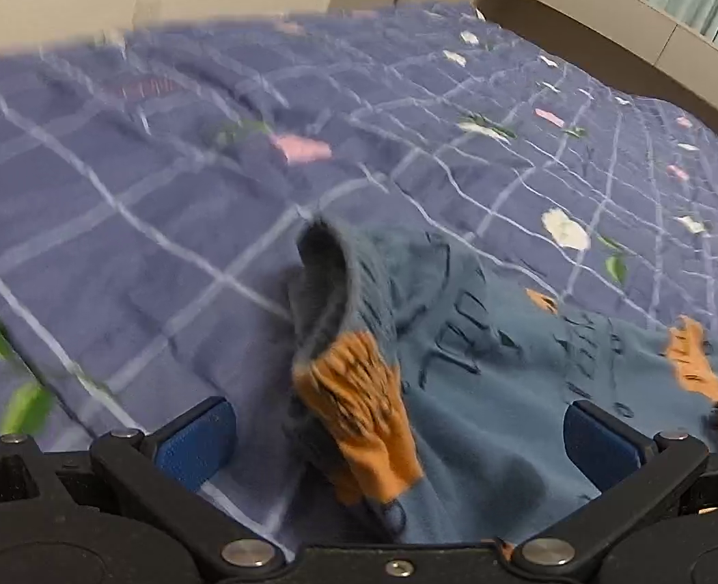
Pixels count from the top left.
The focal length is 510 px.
Relative to the camera, point 464,78 sits at a depth of 22.7 inches.
The z-distance from the camera to point 355,459 is 5.0 inches.
The distance between the lens and point 476,394 is 7.1 inches.
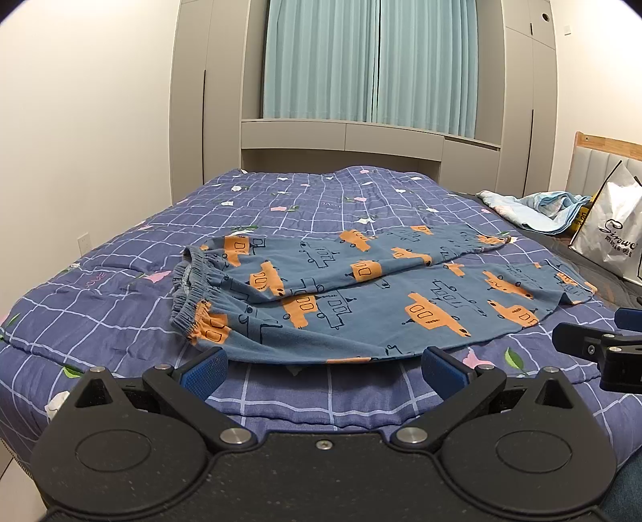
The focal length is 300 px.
Relative to the camera, point 505,159 sits at a depth of 69.7 inches.
The z-distance from the camera to point 247,245 is 18.5 inches.
The distance between the lens and point 528,149 is 67.8 inches.
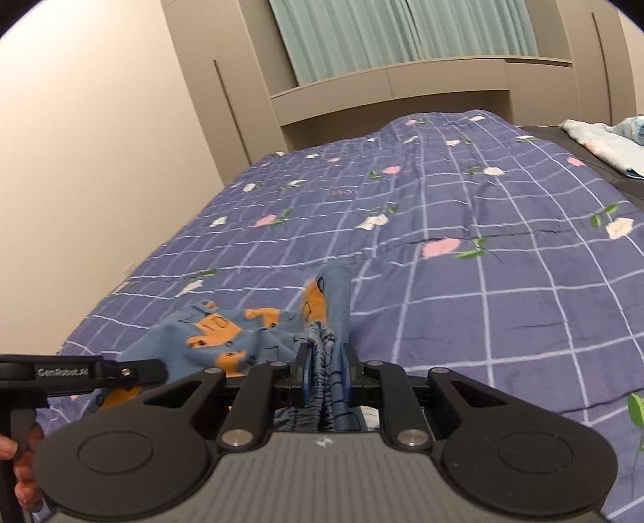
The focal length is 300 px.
Relative to the camera, point 396,403 sits at a depth of 2.8 inches.
The z-distance from the camera to point 179,120 is 59.0 inches.
The distance between the lens and point 560,365 is 5.8 inches.
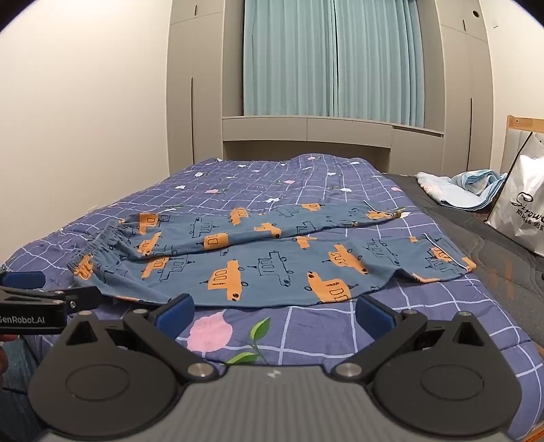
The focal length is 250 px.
Relative to the camera, point 384,87 sits at a depth of 73.9 inches.
The z-distance from the camera to point 286,279 is 12.6 inches.
The distance between the lens and point 261,137 is 73.8 inches.
